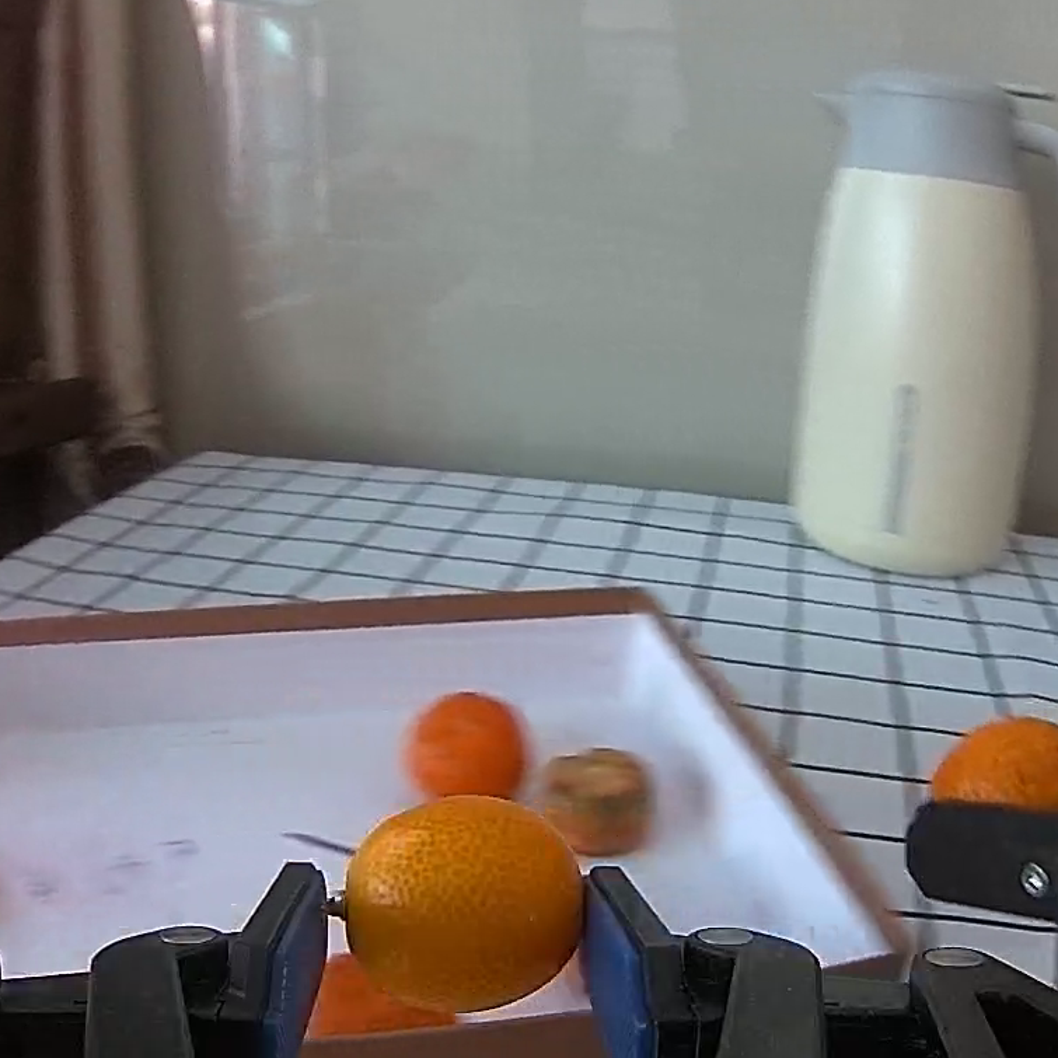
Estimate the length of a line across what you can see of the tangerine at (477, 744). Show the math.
True size ≈ 3.7 cm
Edges: (407, 744), (526, 744)
Apparent size = 526 - 407 = 119 px
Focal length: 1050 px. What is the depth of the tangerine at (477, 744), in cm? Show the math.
Distance = focal length * true size / apparent size = 1050 * 3.7 / 119 = 32.6 cm
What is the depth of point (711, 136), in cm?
59.9
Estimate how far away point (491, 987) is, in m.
0.13
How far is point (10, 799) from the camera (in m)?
0.34
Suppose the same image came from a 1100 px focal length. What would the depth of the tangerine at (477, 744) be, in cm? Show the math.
Distance = focal length * true size / apparent size = 1100 * 3.7 / 119 = 34.2 cm
